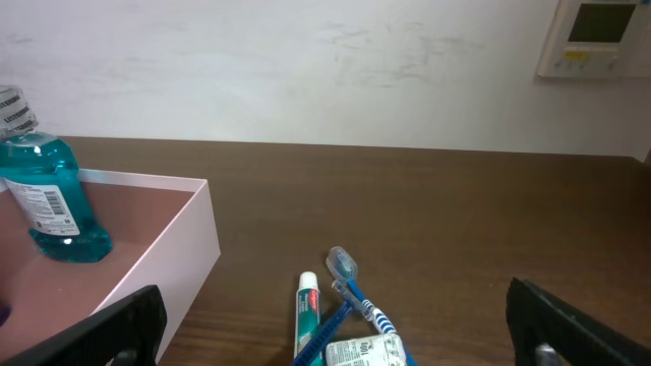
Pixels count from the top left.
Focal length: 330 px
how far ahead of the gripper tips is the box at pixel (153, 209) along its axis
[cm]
around 22.0 centimetres

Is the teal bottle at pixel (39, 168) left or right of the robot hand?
left

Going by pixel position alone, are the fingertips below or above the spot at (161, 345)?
above

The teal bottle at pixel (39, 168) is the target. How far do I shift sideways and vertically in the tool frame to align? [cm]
24.2 centimetres to the left; 3.4 centimetres down

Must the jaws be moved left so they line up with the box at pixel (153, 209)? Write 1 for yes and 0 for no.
1

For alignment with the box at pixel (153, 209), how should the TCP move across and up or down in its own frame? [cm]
17.4 centimetres to the left; 9.4 centimetres down

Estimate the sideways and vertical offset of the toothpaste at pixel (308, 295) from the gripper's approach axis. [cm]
1.3 centimetres to the left; 13.3 centimetres down

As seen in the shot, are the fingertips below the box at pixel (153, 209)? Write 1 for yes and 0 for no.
1

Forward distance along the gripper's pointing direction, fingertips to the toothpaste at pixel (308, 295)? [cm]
around 14.3 centimetres

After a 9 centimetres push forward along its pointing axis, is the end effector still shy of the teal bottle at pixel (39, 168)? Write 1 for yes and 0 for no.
1

